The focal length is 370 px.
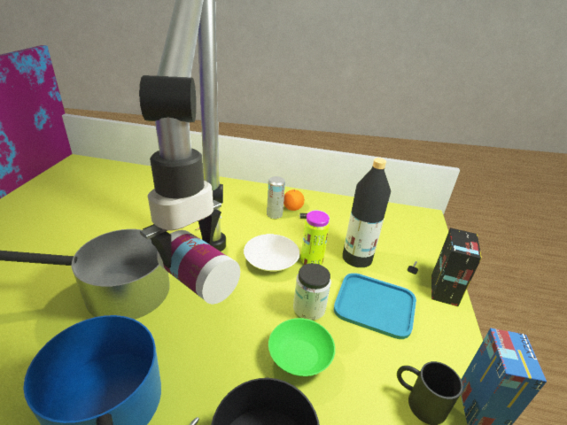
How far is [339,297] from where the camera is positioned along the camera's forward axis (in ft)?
3.03

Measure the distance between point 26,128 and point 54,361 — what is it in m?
0.93

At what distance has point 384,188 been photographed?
0.91 metres

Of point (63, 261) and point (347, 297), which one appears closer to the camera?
point (63, 261)

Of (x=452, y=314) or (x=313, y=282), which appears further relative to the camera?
(x=452, y=314)

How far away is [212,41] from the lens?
80.1 centimetres

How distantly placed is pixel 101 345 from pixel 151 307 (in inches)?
5.54

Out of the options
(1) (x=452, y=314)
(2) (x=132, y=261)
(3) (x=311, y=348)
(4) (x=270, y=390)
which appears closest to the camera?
(4) (x=270, y=390)

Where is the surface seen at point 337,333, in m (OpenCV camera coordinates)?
(0.125, 0.276, 0.849)

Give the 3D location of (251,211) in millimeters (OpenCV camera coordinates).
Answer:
(-108, -4, 1240)

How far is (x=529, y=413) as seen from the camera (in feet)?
5.48

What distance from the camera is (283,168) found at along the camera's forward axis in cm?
135.4

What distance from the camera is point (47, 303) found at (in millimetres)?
864

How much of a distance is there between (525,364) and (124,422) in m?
0.66

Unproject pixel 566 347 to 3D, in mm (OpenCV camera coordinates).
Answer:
(1514, 723, 1987)

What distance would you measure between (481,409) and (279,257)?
1.899 feet

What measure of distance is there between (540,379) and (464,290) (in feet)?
1.10

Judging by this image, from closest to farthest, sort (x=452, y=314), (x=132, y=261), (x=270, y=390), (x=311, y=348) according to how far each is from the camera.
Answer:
(x=270, y=390) < (x=311, y=348) < (x=452, y=314) < (x=132, y=261)

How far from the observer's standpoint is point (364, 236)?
0.98m

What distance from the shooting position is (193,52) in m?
0.50

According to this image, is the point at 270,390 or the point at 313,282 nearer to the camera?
the point at 270,390

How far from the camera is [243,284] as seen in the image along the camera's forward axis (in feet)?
3.14

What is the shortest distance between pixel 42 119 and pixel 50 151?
124 millimetres
